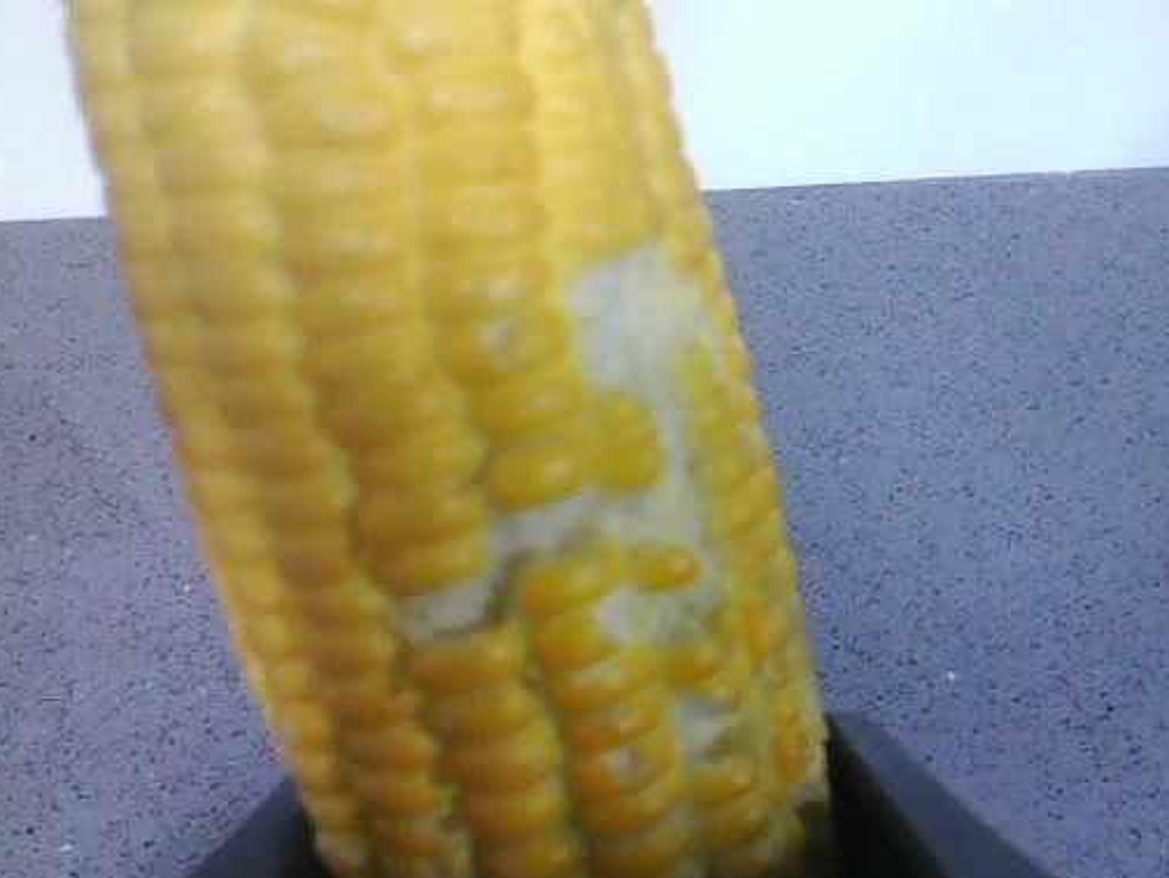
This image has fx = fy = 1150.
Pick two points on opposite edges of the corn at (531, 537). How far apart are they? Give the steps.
Real size ≈ 4.3 cm
Opposite edges: (225, 614), (774, 477)
Apparent size = √((774 − 225)² + (614 − 477)²) = 566 px
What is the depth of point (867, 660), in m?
0.420
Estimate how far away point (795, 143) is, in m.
0.539
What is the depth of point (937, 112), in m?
0.529
